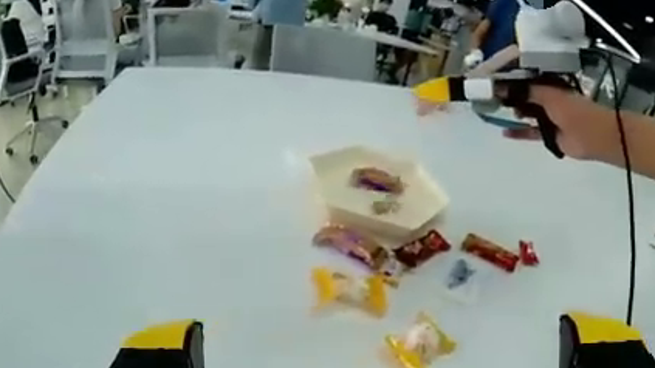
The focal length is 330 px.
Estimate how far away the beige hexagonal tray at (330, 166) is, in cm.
49.4
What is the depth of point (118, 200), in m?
0.331
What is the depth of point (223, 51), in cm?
159.7
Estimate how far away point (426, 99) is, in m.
0.361
